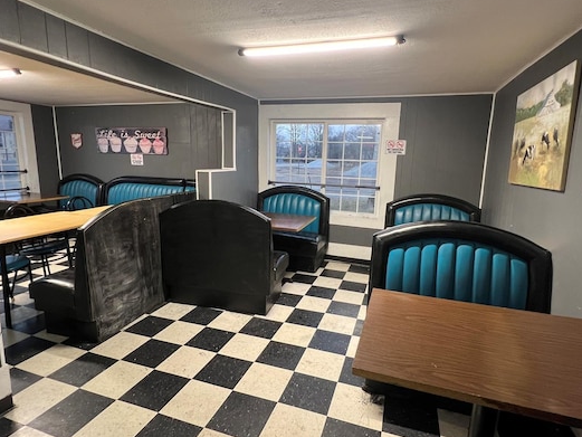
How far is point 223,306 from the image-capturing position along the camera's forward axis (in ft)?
9.89

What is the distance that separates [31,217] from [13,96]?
274cm

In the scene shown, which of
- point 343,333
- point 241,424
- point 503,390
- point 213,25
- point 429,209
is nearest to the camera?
point 503,390

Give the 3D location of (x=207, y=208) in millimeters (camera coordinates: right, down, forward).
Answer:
(-754, -93, 2808)

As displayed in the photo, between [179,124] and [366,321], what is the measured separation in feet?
14.8

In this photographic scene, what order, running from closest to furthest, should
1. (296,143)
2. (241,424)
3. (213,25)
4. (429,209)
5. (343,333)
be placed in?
1. (241,424)
2. (213,25)
3. (343,333)
4. (429,209)
5. (296,143)

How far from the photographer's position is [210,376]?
6.86 feet

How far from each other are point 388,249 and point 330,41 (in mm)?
1571

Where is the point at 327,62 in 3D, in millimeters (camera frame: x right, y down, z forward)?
(331, -1388, 2695)

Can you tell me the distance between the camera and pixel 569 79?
1803mm

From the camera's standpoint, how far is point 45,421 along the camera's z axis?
5.69 ft

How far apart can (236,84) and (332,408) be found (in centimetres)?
348

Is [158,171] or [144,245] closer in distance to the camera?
[144,245]

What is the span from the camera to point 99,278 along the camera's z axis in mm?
2409

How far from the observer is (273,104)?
15.5ft

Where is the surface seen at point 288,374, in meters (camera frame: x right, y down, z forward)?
(-0.01, 1.07, 2.11)

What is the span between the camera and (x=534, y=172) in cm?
221

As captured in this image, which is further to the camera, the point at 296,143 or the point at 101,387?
the point at 296,143

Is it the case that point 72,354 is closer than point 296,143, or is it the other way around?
point 72,354

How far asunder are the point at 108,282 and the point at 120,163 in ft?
11.4

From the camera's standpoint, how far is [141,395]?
192cm

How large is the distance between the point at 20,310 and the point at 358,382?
10.3ft

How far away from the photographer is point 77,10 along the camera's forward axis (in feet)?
6.22
